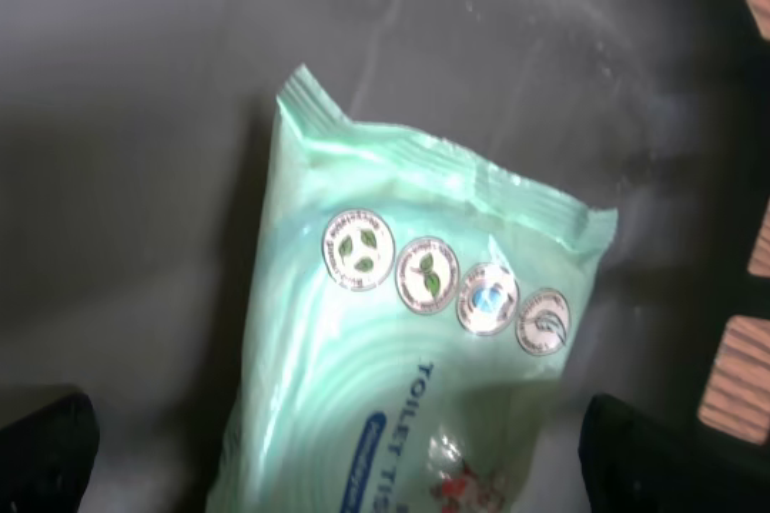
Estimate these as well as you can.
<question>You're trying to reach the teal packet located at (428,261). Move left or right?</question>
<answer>right</answer>
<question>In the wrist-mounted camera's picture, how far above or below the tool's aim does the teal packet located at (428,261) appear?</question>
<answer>up 3.2 cm</answer>
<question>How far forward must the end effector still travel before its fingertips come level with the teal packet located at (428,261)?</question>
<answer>1.0 cm</answer>
